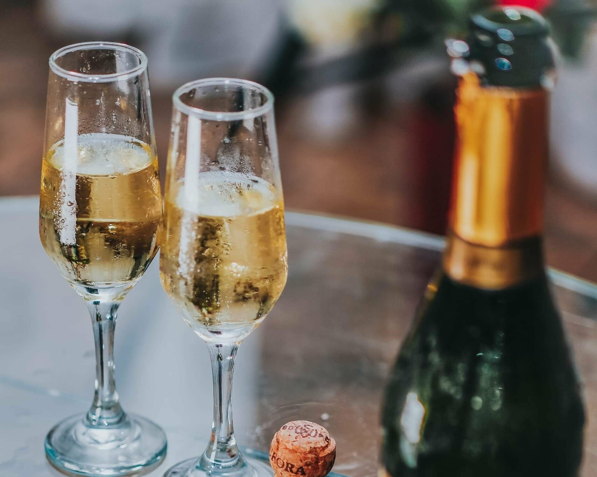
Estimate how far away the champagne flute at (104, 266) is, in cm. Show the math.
Opposite edges: (96, 43), (107, 476)
Actual size ≈ 19.8 cm
Apparent size = √((107 − 96)² + (476 − 43)²) = 433 px
Focal length ≈ 1810 px
Distance from the camera = focal length × actual size ÷ apparent size = 1810 × 19.8 ÷ 433 = 82.8 cm
